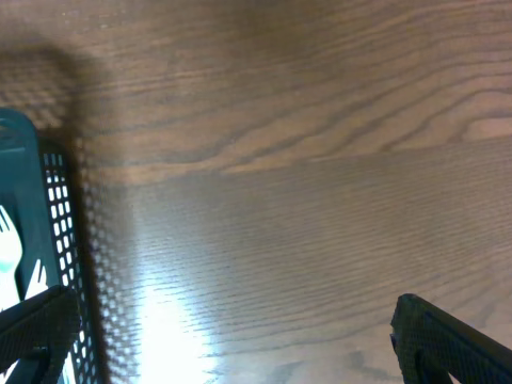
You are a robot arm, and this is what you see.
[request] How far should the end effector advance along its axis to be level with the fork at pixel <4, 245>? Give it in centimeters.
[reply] 16.2 cm along the approach axis.
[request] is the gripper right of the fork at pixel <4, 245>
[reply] yes
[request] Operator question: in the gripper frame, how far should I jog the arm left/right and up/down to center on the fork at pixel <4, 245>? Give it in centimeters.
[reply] Move the gripper 18.6 cm to the left and 8.5 cm down.
